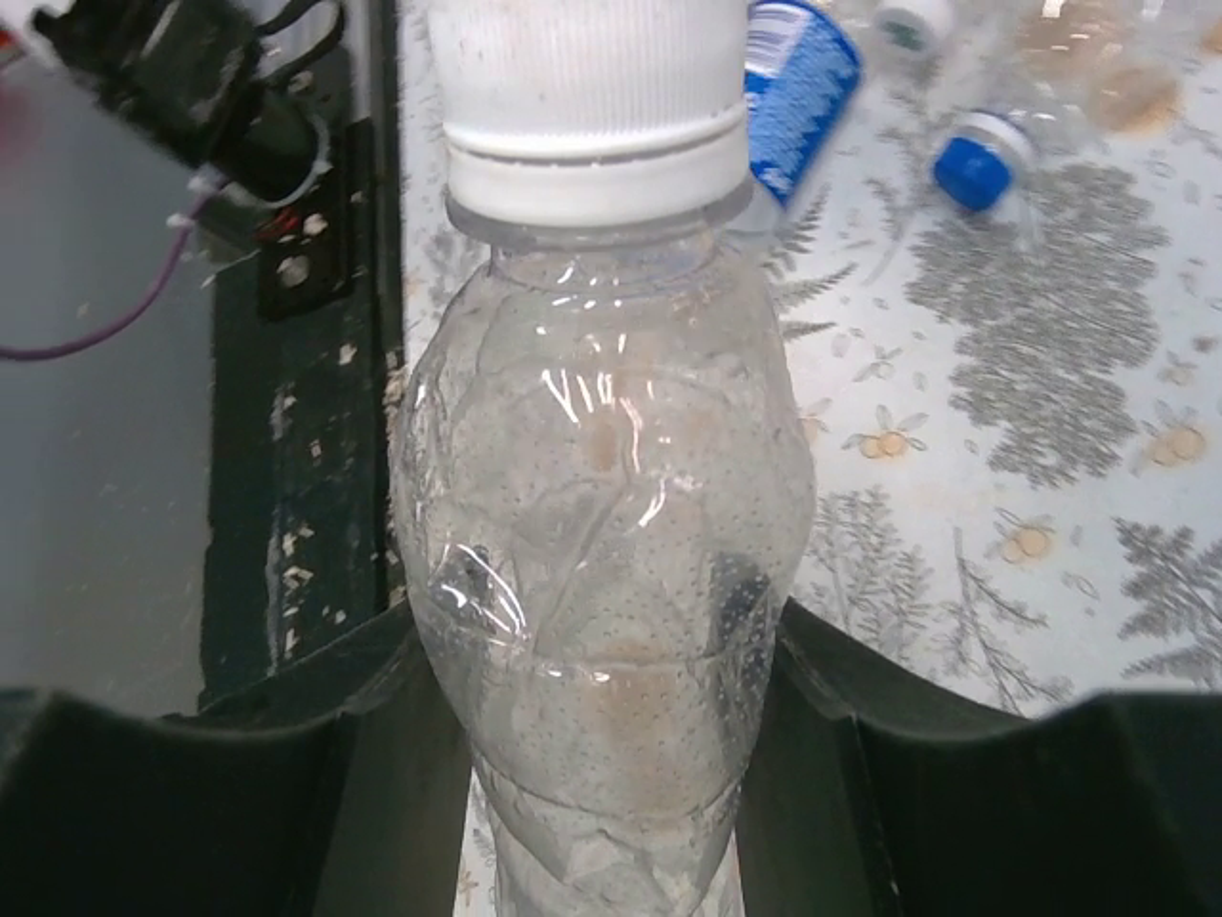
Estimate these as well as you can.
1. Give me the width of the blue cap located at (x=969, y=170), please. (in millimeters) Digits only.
28
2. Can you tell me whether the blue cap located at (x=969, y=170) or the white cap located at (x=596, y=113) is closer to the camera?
white cap
